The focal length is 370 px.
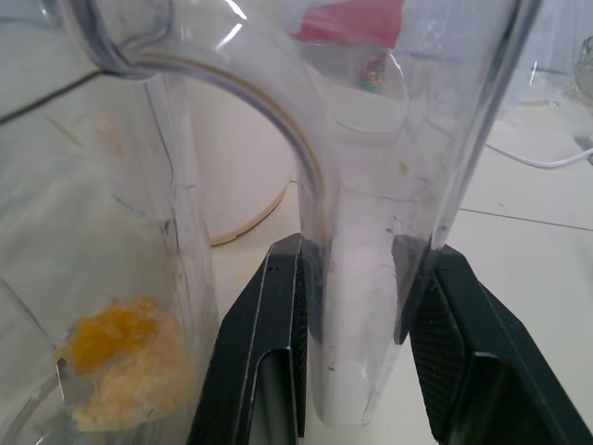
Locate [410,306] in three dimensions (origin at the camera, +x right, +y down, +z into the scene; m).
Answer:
(0.025, 0.018, 0.076)

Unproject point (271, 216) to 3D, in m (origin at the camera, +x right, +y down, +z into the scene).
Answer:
(-0.015, -0.004, 0.251)

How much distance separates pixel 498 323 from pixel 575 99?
514 mm

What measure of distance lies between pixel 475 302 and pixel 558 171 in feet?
1.119

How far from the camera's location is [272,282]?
0.071 m

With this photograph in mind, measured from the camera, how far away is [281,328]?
0.063 m

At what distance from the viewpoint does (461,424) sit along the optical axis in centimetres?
6.4

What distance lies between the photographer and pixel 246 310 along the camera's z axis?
2.59 inches

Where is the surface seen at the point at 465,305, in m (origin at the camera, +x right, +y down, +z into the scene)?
(0.031, 0.015, 0.065)

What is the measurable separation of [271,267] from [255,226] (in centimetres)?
17.0

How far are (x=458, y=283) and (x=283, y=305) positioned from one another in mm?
33

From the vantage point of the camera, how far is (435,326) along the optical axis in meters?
0.068

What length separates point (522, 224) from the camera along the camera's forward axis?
26.6cm

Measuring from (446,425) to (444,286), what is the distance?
2.6 centimetres

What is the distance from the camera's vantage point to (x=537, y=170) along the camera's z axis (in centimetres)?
32.8

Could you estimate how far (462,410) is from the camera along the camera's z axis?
6.3 centimetres

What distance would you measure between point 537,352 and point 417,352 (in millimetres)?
22

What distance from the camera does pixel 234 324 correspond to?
6.3 centimetres

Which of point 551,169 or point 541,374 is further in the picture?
point 551,169
